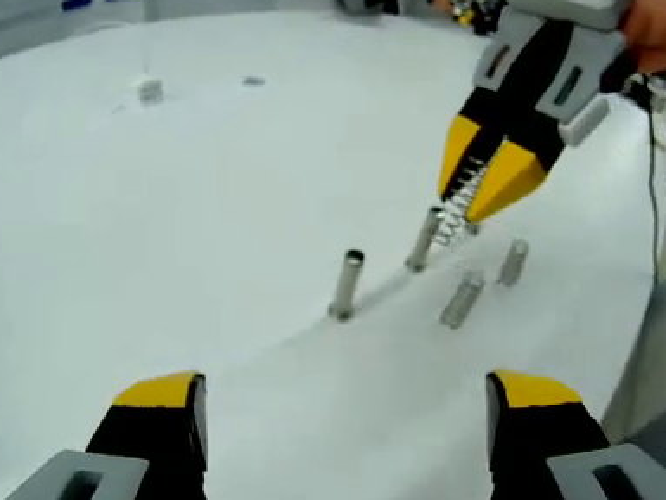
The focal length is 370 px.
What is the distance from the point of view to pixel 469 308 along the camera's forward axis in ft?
0.860

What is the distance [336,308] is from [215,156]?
0.720ft

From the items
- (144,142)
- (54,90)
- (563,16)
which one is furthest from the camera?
(54,90)

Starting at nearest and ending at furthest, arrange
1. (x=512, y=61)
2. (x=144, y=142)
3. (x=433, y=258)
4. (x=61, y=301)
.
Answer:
(x=512, y=61)
(x=61, y=301)
(x=433, y=258)
(x=144, y=142)

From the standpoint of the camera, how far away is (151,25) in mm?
760

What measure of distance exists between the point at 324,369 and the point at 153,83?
40.5cm

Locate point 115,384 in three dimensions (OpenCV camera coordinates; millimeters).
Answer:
(-131, 86, 185)

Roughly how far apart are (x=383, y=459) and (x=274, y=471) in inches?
2.38

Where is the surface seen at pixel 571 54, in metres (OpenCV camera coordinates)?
(0.123, -0.096, 0.139)

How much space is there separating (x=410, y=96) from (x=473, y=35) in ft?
3.466

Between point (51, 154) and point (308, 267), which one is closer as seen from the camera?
point (308, 267)

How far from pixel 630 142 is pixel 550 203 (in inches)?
24.42

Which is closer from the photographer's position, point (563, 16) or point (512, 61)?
point (563, 16)

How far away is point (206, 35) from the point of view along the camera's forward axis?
703mm

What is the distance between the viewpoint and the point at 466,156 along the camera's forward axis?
18.5 centimetres

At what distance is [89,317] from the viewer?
211 millimetres

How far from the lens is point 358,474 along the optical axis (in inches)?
6.93

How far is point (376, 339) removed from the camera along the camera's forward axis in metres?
0.241

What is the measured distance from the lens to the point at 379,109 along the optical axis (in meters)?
0.504

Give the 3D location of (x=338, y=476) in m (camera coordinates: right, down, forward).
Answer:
(0.002, 0.125, 0.174)

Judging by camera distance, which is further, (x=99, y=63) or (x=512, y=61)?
(x=99, y=63)

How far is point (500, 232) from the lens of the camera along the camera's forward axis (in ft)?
1.118

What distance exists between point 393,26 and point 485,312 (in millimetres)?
1100
